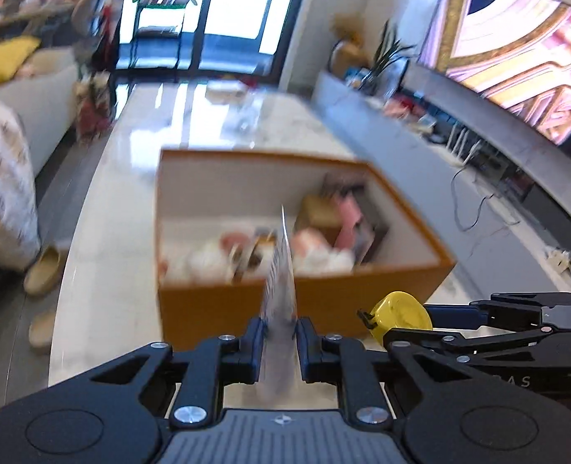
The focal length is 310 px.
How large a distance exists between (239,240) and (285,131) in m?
0.565

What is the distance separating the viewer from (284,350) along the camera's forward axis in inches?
5.18

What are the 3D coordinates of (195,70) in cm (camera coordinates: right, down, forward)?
(-82.4, -151.3, 252.2)

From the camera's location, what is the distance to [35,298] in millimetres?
633

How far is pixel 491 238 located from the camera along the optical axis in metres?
1.111

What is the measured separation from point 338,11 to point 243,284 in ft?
9.849

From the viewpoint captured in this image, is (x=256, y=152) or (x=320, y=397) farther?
(x=256, y=152)

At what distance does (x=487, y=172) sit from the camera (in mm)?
1332

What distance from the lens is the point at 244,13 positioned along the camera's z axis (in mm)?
2398

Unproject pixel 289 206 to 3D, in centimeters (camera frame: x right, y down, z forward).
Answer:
(0.5, -3.8, 45.6)

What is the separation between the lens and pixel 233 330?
242 mm

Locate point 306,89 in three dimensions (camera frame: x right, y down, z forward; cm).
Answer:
(20.5, -141.9, 284.5)

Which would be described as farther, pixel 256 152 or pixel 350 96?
pixel 350 96

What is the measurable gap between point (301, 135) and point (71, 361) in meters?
0.723

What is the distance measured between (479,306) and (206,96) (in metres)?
0.938

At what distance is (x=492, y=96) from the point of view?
3.816 feet

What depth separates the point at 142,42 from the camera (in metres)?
2.163

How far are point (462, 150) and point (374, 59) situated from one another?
105.7cm

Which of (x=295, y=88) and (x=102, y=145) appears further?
(x=295, y=88)

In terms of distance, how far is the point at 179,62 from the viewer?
7.421 feet

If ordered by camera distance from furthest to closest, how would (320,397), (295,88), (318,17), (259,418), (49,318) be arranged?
(295,88) → (318,17) → (49,318) → (320,397) → (259,418)

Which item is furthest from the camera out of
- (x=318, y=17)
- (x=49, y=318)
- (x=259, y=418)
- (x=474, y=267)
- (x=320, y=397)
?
(x=318, y=17)

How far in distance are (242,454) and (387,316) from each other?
0.568 feet
